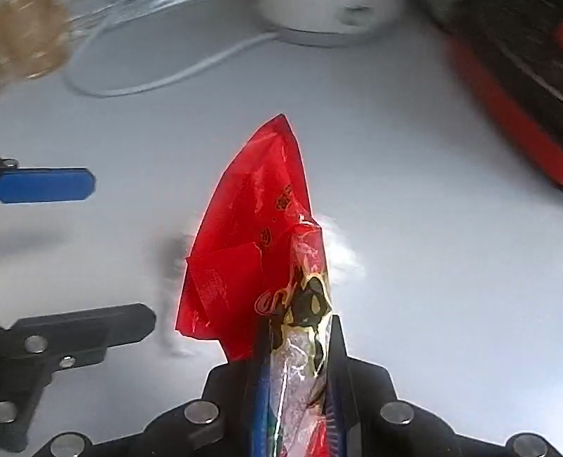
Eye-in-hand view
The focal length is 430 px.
Question: Tell me if the surface at column 132, row 394 is nearer to the camera than 40 cm. Reply YES or NO.
Answer: YES

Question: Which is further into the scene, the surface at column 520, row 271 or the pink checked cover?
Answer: Not in frame

Question: Point to the crinkled red foil wrapper.
Answer: column 255, row 236

Question: distance the surface at column 310, row 41 and the surface at column 77, row 248
Use cm. Digits only.
Answer: 25.8

